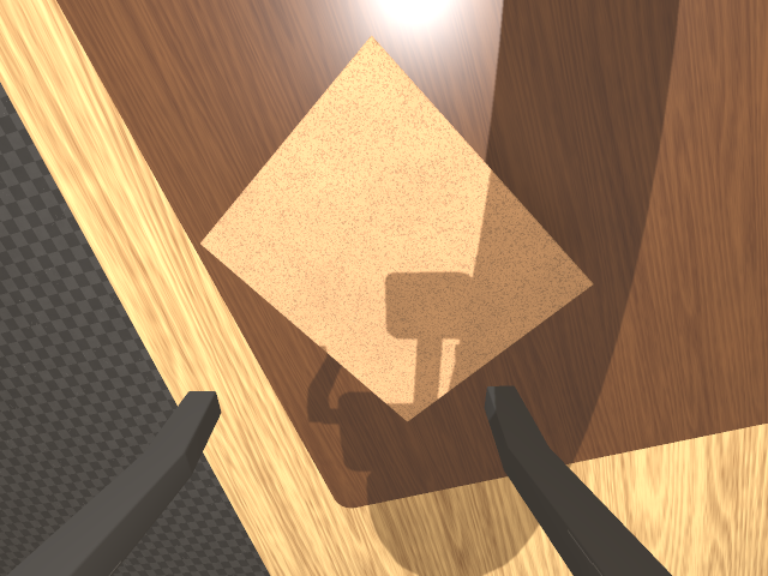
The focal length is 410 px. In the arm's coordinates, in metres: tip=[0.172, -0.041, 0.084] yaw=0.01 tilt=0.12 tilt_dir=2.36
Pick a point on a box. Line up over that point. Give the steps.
Box: pixel (393, 240)
Going straight down, the gripper lands at: (388, 249)
Error right in the picture ≈ 0.003 m
Error up in the picture ≈ 0.006 m
Picture right, in the arm's axes = (cos(yaw), sin(yaw)) = (cos(0.01), sin(0.01)) = (1.000, 0.010)
Picture up, in the arm's axes = (-sin(yaw), cos(yaw)) = (-0.010, 1.000)
Move = error right × picture right + error up × picture up = 0.003 × (1.000, 0.010) + 0.006 × (-0.010, 1.000) = (0.003, 0.006) m
Goal = tip + move = (0.172, -0.041) + (0.003, 0.006) = (0.175, -0.035) m
Length of the move = √(0.003² + 0.006²) = 0.007 m
Lined up to begin with (within 0.02 m)? 0.007 < 0.02, so yes
